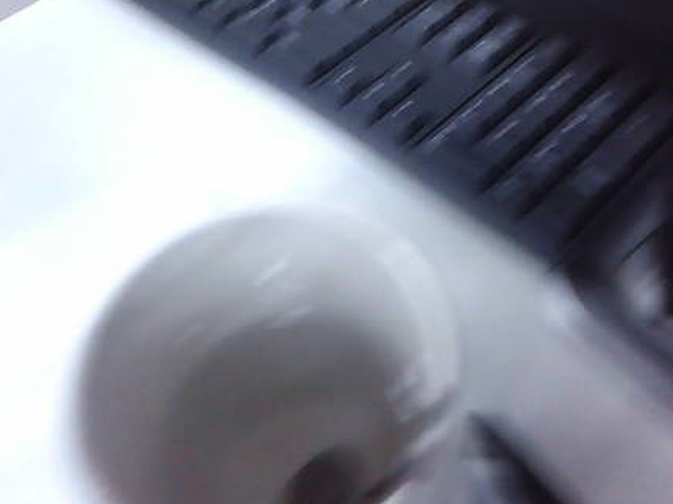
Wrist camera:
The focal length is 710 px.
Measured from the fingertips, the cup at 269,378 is 106 mm away.
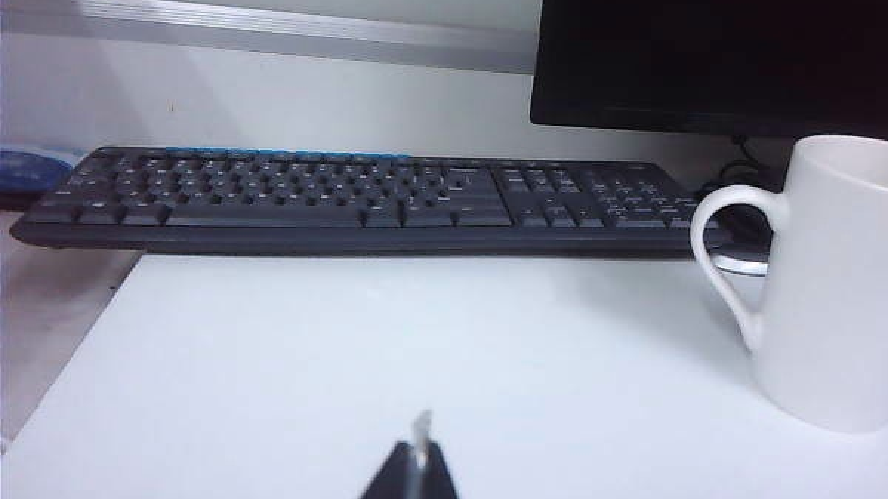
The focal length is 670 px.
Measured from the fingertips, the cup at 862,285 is 255 mm away.
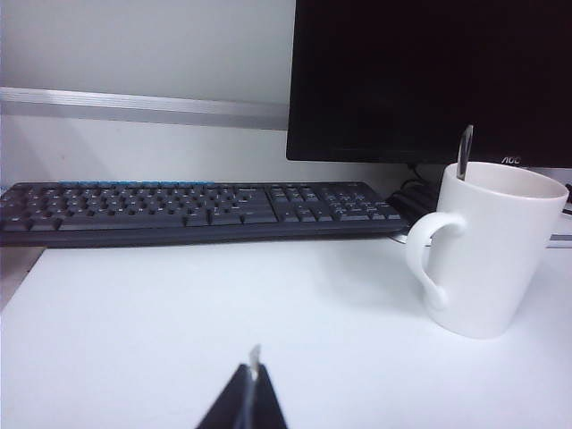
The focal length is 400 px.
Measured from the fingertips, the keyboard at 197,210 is 358 mm away.
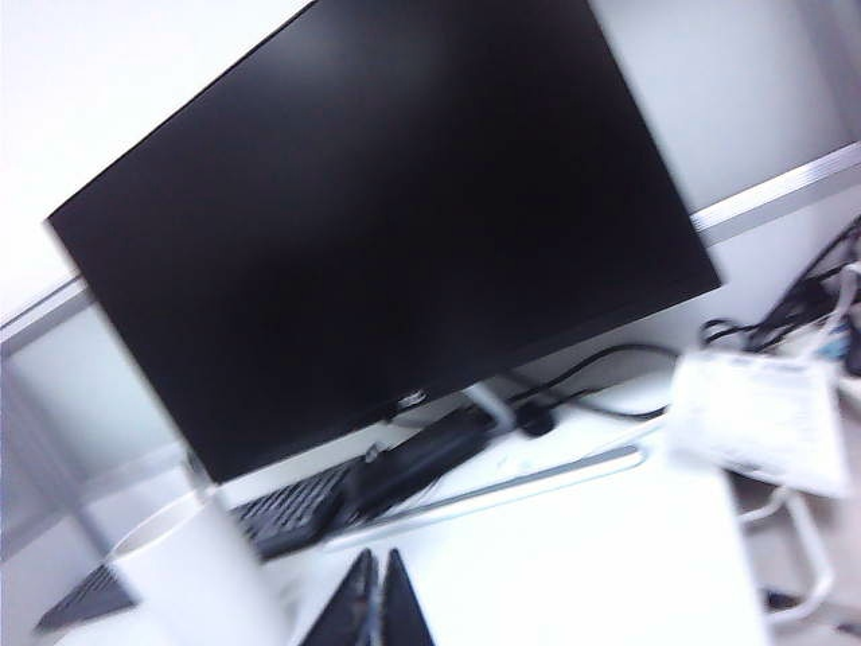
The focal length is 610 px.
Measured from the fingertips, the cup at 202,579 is 383 mm away.
